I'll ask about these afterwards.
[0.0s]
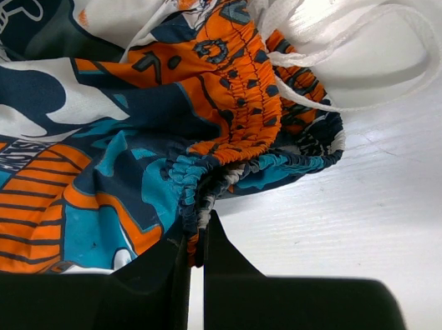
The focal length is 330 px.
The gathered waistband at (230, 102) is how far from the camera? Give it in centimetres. 14.1 cm
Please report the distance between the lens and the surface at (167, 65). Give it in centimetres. 14.5 cm
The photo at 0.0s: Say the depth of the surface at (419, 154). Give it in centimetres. 14.9 cm
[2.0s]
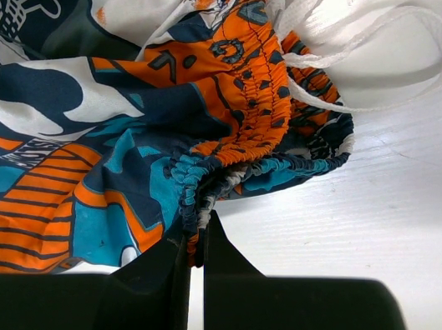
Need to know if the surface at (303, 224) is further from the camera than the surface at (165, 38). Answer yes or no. yes
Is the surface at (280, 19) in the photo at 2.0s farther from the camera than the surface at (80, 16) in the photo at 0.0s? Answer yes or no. no
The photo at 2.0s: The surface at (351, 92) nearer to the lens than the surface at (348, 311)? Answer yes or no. no
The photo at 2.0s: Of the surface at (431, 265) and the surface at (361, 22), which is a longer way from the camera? the surface at (431, 265)
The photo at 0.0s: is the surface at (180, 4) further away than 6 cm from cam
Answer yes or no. yes
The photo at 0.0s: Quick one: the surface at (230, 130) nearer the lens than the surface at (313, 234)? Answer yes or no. yes
